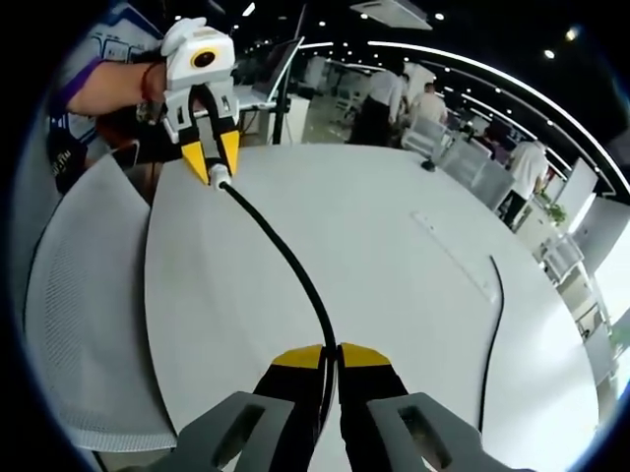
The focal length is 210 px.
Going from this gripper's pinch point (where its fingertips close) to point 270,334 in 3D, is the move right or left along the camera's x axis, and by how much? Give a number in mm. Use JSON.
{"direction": "left", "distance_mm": 68}

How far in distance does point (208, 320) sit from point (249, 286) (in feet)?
0.247

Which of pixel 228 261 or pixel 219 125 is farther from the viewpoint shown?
pixel 228 261

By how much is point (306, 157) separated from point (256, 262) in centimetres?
42.4

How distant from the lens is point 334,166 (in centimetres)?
59.5

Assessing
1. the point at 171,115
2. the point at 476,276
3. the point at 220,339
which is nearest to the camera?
the point at 171,115

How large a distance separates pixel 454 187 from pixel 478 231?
0.328 m

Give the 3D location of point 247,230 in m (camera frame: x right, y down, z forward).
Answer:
(-0.130, -0.024, 0.342)

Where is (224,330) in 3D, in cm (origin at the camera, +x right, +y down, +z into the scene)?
(-11.9, 10.4, 21.8)

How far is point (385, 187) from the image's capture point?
57.3 centimetres

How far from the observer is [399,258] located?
375 mm

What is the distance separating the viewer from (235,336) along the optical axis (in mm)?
217

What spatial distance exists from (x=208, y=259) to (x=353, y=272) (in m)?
0.229

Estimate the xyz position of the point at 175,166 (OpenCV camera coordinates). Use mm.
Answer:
(-415, -220, 451)

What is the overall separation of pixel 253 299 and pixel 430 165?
0.919m

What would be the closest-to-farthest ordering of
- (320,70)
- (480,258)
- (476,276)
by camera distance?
(476,276) < (480,258) < (320,70)

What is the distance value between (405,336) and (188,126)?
37.7cm

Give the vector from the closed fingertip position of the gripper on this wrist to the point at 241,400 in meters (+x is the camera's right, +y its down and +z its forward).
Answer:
(-0.031, -0.010, -0.075)

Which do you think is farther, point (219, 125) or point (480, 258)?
point (480, 258)

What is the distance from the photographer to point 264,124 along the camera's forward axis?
172.4cm

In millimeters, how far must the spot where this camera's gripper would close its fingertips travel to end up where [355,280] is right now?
197

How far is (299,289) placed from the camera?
11.24 inches

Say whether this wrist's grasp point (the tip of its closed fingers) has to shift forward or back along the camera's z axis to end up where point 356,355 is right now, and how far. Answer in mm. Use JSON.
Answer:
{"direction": "back", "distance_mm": 35}

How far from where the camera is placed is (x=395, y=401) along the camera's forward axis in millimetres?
51

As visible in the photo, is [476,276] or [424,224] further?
[424,224]

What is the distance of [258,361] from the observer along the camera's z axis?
204mm

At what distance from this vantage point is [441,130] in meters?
2.288
